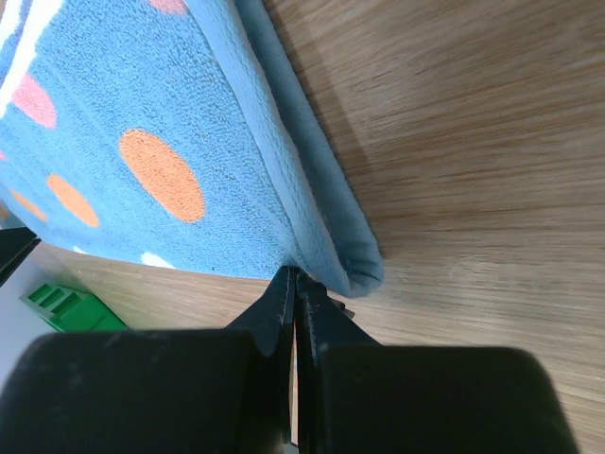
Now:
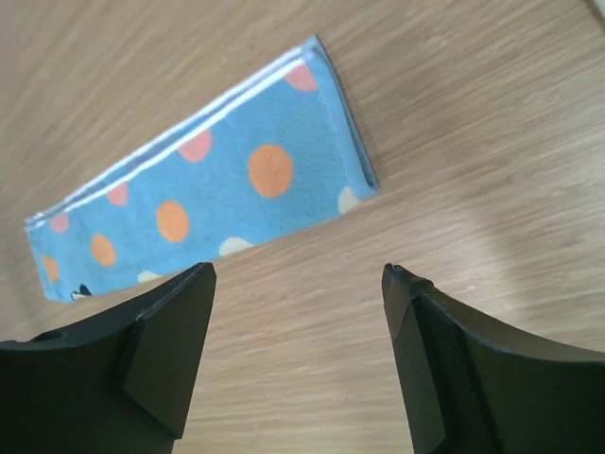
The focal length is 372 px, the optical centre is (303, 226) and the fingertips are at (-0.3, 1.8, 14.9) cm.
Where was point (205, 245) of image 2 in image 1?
[126, 248]
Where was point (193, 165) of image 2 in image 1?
[50, 132]
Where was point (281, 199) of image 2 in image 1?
[198, 228]
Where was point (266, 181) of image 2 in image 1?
[163, 192]
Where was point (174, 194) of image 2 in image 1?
[54, 167]
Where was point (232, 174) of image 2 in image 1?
[108, 164]
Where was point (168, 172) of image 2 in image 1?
[25, 132]
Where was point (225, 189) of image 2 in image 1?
[112, 183]
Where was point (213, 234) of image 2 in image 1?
[127, 237]
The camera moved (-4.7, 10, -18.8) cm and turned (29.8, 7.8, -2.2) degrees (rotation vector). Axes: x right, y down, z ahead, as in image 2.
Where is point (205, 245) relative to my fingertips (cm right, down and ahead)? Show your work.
In image 1: (126, 248)
Lens distortion: small
Without the rotation = (126, 248) rotated by (-29.8, -7.8, 2.2) degrees = (9, 472)
Disparity in y = 472 - 245 = 227 px
Pixels from centre = 472 - 226 = 246 px
Depth = (focal length * move down - pixels from centre * move ahead) / disparity = (372 * 10 - 246 * (-18.8)) / 227 = (3720 - (-4624.8)) / 227 = 8344.8 / 227 = 36.8 cm
Right of the camera = (x - centre x) * depth / focal length = (205 - 303) * 36.8 / 372 = -9.7 cm
Down from the camera = (y - centre y) * depth / focal length = (245 - 226) * 36.8 / 372 = 1.9 cm
Offset = (right, down, depth) - fingertips = (-9.7, 1.9, 36.8) - (-0.3, 1.8, 14.9) = (-9.4, 0.1, 21.9) cm
Would the fingertips close on that exact spot? no
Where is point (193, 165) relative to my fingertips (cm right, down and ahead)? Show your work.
In image 1: (50, 132)
Lens distortion: small
Without the rotation = (50, 132) rotated by (-29.8, -7.8, 2.2) degrees = (-32, 319)
Disparity in x = -32 - 193 = -225 px
Pixels from centre = -32 - 303 = -335 px
Depth = (focal length * move right - pixels from centre * move ahead) / disparity = (372 * (-4.7) - (-335) * (-18.8)) / (-225) = (-1748.4 - 6298) / (-225) = -8046.4 / (-225) = 35.8 cm
Right of the camera: about -10.7 cm
Down from the camera: about -6.0 cm
Offset = (right, down, depth) - fingertips = (-10.7, -6.0, 35.8) - (-0.3, 1.8, 14.9) = (-10.4, -7.8, 20.9) cm
Would the fingertips close on that exact spot? no
